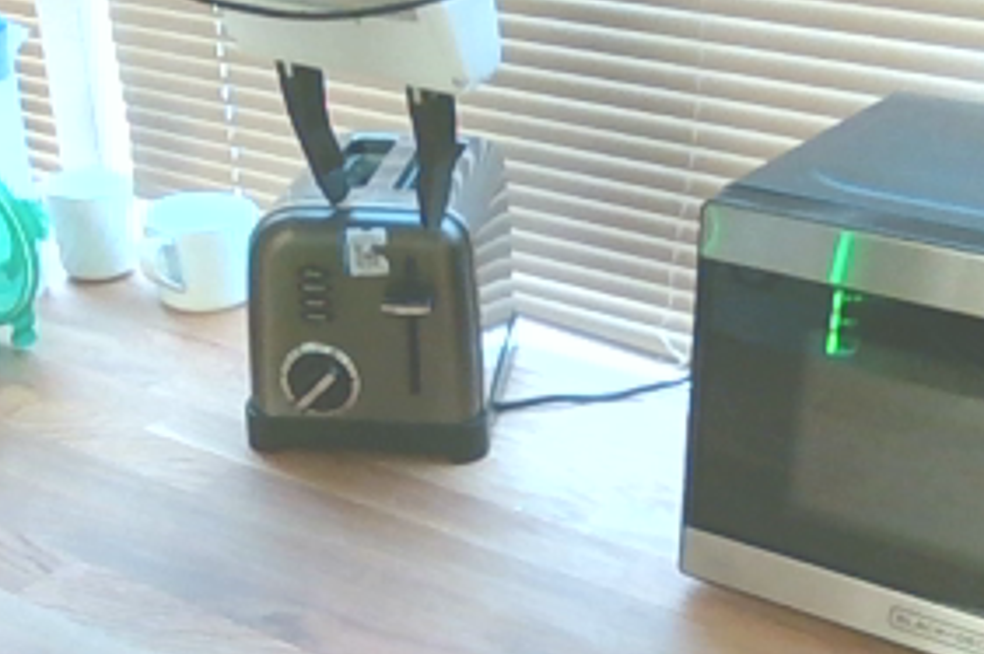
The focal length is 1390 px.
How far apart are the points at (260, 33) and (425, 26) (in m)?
0.142
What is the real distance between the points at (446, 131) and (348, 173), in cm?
10.9
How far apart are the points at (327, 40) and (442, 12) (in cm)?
10.6
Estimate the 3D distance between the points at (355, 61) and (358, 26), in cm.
2.3
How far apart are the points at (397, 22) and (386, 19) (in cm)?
0.8
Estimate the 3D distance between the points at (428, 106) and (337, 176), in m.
0.118
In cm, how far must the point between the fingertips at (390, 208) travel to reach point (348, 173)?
4.2
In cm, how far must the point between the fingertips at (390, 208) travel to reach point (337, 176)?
4.3
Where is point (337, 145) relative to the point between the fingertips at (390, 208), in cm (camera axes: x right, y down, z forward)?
-3.4, -4.1, 0.0
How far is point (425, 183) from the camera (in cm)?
84.8
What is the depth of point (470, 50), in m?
0.764
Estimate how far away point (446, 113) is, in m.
0.822
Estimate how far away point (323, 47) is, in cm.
82.8
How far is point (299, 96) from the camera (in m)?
0.877
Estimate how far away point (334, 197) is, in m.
0.910
